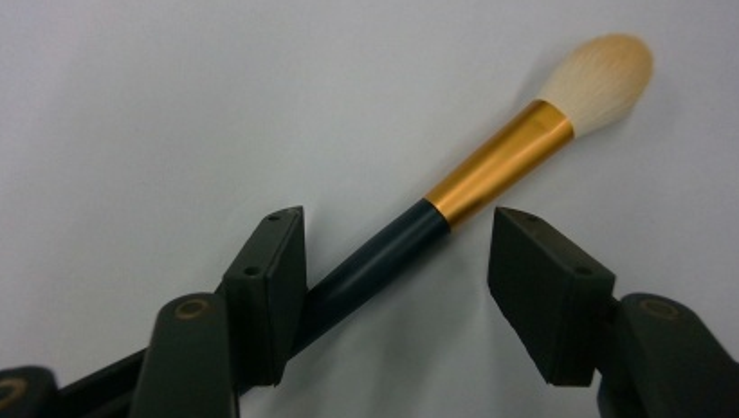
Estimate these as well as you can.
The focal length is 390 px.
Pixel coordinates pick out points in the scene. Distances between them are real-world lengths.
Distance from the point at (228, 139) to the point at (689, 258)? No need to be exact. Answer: roughly 149 millimetres
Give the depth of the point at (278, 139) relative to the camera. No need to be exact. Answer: About 125 millimetres.
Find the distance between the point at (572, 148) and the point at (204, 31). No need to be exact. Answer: Straight line: 129 millimetres.
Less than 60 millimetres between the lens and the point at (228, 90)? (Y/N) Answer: N
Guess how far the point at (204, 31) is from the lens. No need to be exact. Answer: The point at (204, 31) sits about 132 millimetres away.
